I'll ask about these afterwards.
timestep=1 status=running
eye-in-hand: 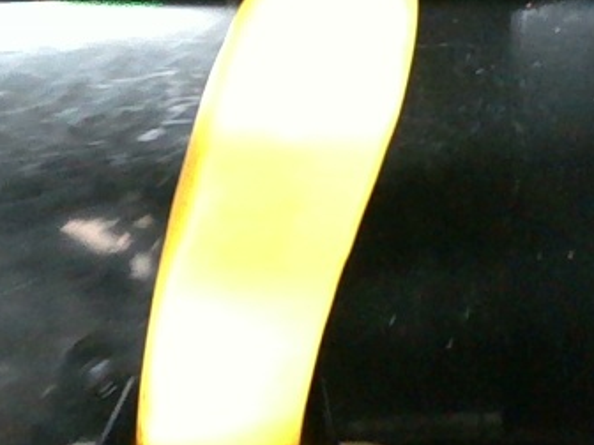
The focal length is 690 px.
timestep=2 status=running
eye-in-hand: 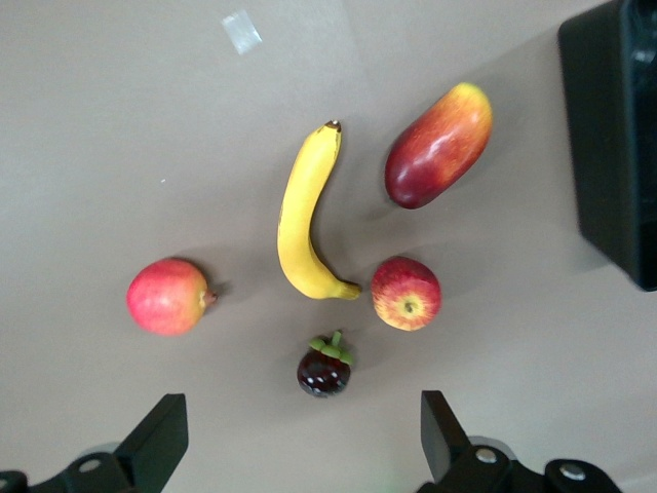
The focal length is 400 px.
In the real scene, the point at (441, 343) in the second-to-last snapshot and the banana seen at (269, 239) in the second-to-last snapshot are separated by 93 millimeters, point to point.
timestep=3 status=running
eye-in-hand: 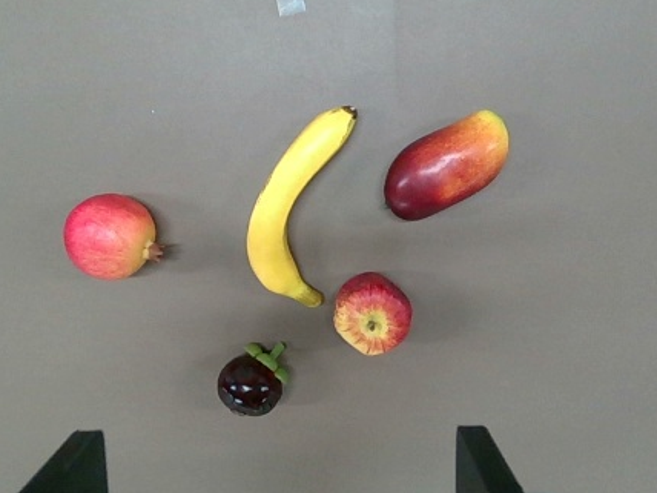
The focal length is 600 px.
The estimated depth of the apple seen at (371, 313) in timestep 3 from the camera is 523 millimeters.
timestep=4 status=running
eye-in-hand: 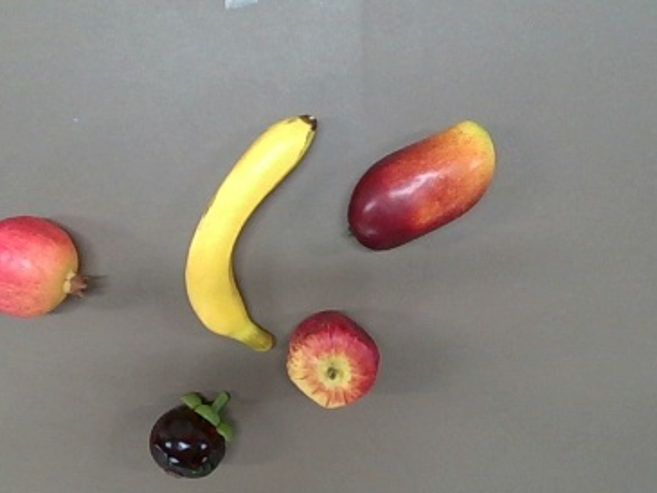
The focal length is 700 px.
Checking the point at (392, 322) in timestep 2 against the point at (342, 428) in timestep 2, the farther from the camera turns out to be the point at (342, 428) in timestep 2.
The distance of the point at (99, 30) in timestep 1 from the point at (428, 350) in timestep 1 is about 127 millimeters.
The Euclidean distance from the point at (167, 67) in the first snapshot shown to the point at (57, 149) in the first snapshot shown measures 36 millimeters.
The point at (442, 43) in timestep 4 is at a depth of 538 millimeters.
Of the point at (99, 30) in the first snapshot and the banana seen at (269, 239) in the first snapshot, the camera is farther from the point at (99, 30) in the first snapshot.
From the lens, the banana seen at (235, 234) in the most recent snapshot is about 532 millimeters away.
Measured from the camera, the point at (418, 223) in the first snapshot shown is 192 millimeters away.
